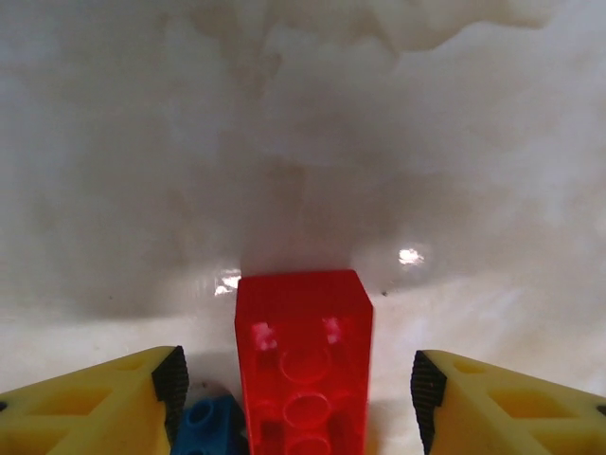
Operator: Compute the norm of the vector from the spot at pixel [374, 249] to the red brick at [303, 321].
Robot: 33mm
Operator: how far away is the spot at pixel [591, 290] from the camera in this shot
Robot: 118mm
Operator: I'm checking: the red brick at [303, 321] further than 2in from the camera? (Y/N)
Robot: Y
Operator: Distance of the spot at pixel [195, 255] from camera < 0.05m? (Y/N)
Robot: N
